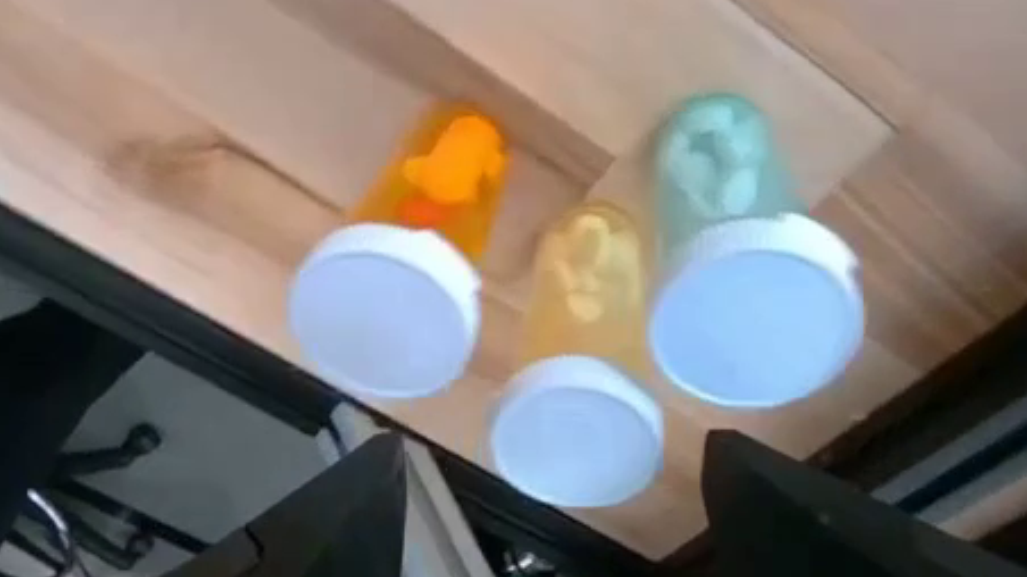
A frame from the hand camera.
[request] Toward the yellow bottle at 580,416 in the image: is the white cap at 382,287 moved up or down?
[reply] down
[request] Do you think the white cap at 382,287 is too wide for the gripper fingers if they open to 1cm? Answer yes or no.
[reply] Yes
[request] Where the yellow bottle at 580,416 is the reference, is the white cap at 382,287 right or left of it in the photo?
[reply] left
